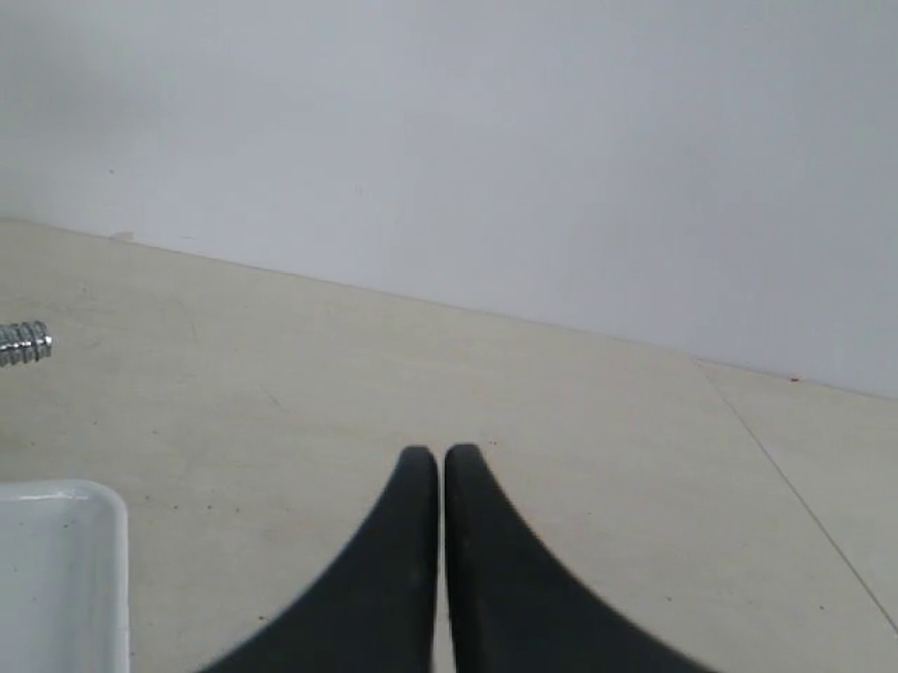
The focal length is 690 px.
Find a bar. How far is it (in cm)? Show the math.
Location: (24, 342)
Edges: (26, 321), (26, 363)
Size in the image = 363 - 321 = 42 px
Actual size ≈ 2.5 cm
Distance = focal length · actual size / size in the image = 690 · 2.5 / 42 = 41.1 cm
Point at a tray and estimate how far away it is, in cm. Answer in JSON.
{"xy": [56, 560], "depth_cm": 33.6}
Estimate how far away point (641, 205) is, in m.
0.66
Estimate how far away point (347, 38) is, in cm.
58.6
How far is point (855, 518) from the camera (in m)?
0.53
